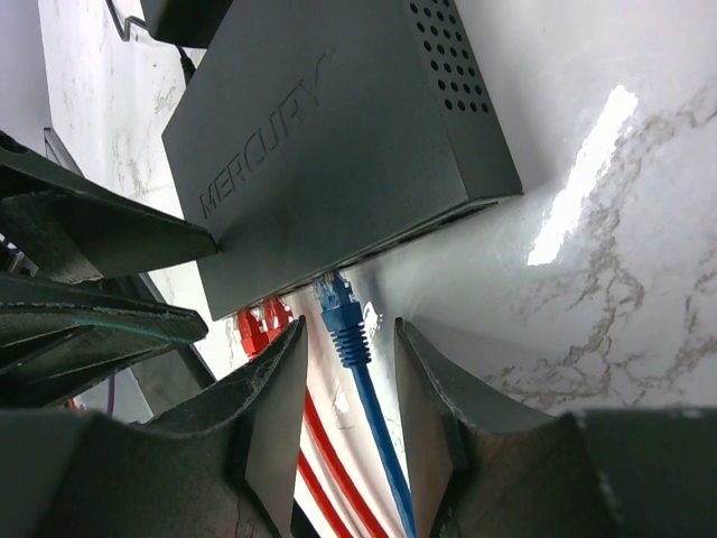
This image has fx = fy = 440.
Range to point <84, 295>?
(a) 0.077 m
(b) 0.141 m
(b)
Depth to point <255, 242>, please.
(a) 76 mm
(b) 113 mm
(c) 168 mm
(c)
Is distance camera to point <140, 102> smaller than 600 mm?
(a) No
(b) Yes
(b)
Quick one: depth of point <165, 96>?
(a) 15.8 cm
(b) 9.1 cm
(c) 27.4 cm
(c)
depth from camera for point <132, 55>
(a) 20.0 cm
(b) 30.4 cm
(b)
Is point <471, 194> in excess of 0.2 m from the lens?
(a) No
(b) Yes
(a)
